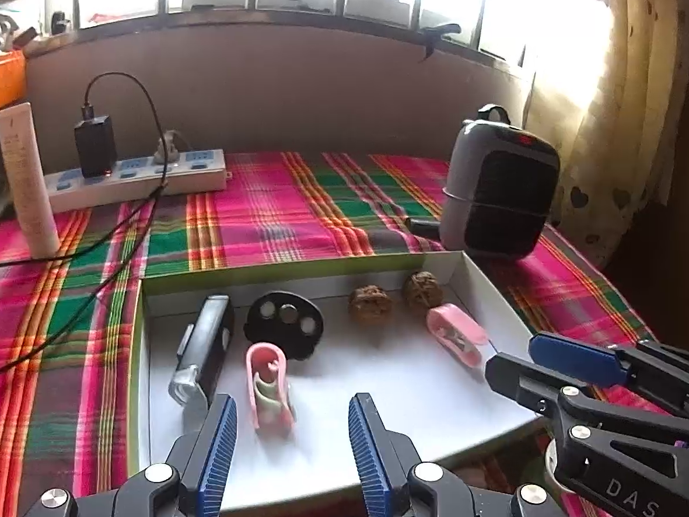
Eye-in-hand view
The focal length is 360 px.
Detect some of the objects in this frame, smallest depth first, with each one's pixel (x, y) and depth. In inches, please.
- pink clip: [265, 363]; 7.8 in
- shallow white box: [419, 390]; 8.1 in
- black oval object: [291, 322]; 8.2 in
- pink clip: [453, 328]; 8.8 in
- black gray portable speaker: [500, 185]; 10.1 in
- black power adapter: [94, 136]; 12.6 in
- white power strip: [195, 171]; 14.2 in

